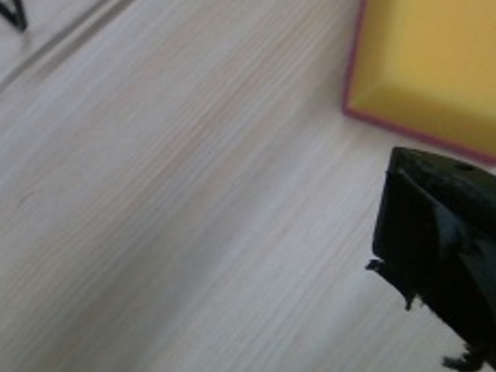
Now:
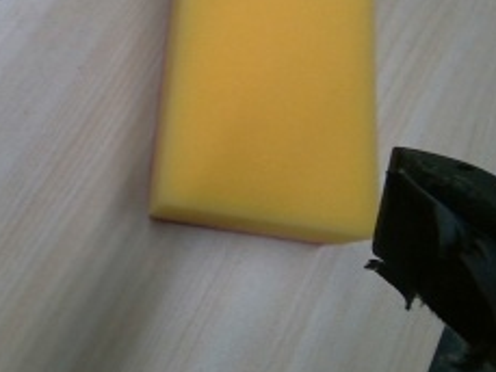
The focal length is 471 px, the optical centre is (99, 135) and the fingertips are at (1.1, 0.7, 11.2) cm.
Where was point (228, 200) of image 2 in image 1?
[439, 90]
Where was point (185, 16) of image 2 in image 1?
out of view
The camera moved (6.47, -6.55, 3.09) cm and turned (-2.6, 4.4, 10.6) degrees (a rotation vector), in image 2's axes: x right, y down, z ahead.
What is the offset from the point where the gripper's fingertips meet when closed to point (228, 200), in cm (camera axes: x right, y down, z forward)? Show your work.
Match in image 1: (439, 90)
Lens distortion: small
Corrected for the turn = (439, 90) rotated by (2.6, -4.4, -10.6) degrees = (374, 15)
Parallax in y = 15 - 200 = -185 px
Pixels from centre = 15 - 135 = -120 px
Depth = (focal length * move down - pixels from centre * move ahead) / parallax = (471 * (-6.55) - (-120) * 3.09) / (-185) = (-3085.05 - (-370.8)) / (-185) = -2714.25 / (-185) = 14.7 cm
Right of the camera = (x - centre x) * depth / focal length = (228 - 99) * 14.7 / 471 = 4.0 cm
Down from the camera = (y - centre y) * depth / focal length = (200 - 135) * 14.7 / 471 = 2.0 cm
From the fingertips = (right, down, depth) - fingertips = (4.0, 2.0, 14.7) - (1.1, 0.7, 11.2) = (2.9, 1.3, 3.5) cm
Is that point where the fingertips would close? no
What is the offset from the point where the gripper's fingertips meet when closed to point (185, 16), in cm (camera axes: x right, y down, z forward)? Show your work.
Match in image 1: out of view, so can't triangulate
Estimated depth: about 16.3 cm
Right of the camera = (x - centre x) * depth / focal length = (185 - 99) * 16.3 / 471 = 3.0 cm
Down from the camera = (y - centre y) * depth / focal length = (16 - 135) * 16.3 / 471 = -4.1 cm
From the fingertips = (right, down, depth) - fingertips = (3.0, -4.1, 16.3) - (1.1, 0.7, 11.2) = (1.9, -4.8, 5.1) cm
Is that point where the fingertips would close? no
